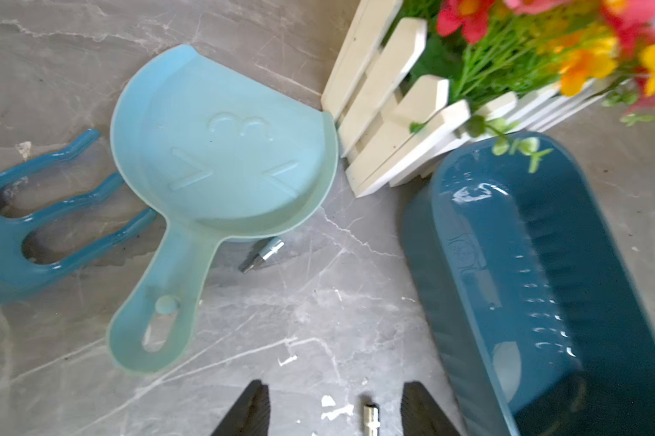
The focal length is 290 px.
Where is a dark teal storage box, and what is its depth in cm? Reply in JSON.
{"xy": [551, 357], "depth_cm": 27.1}
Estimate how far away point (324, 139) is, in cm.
23.8
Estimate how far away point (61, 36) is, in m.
0.202
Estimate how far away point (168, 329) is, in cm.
18.4
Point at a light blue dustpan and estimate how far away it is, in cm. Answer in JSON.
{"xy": [227, 153], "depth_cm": 21.7}
